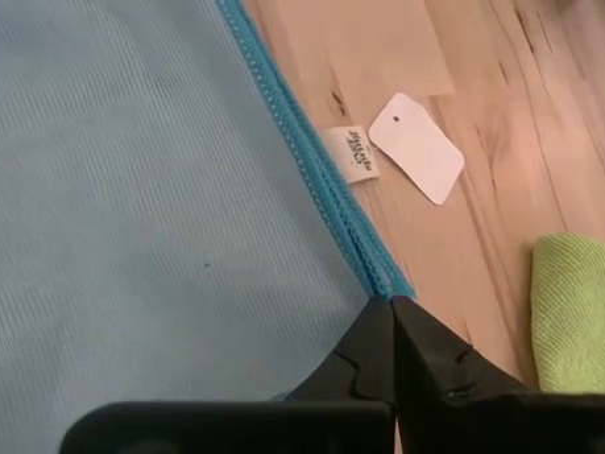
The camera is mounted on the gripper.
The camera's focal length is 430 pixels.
The range from the camera to the blue cloth is 0.135 m.
Looking through the camera, the white paper tag seen at (406,133) is about 0.198 m away.
The length of the white paper tag seen at (406,133) is about 0.049 m.
